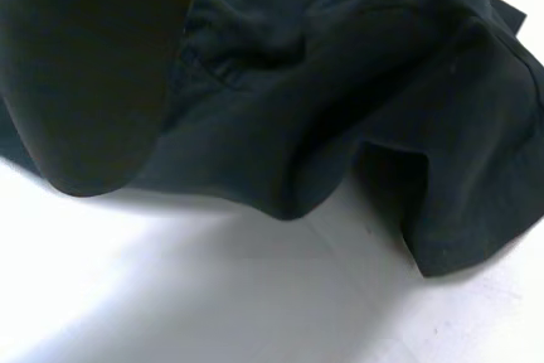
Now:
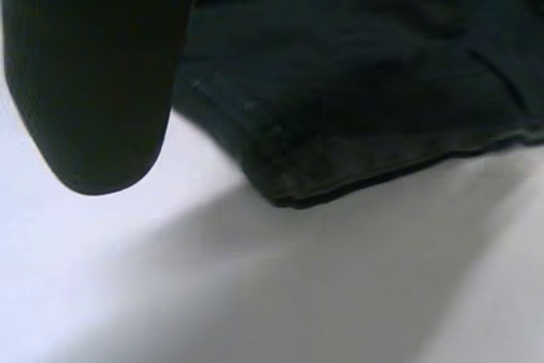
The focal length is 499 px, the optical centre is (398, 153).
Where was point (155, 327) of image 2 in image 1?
out of view
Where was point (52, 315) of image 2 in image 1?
out of view
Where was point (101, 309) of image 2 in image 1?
out of view
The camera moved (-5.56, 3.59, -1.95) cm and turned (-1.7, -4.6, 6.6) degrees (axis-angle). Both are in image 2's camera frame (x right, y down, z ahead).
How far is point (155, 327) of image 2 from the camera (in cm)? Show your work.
Match in image 1: out of view, so can't triangulate
Depth by eye ~ 15.6 cm
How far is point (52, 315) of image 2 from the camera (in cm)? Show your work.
Match in image 1: out of view, so can't triangulate
Depth by eye ~ 15.0 cm
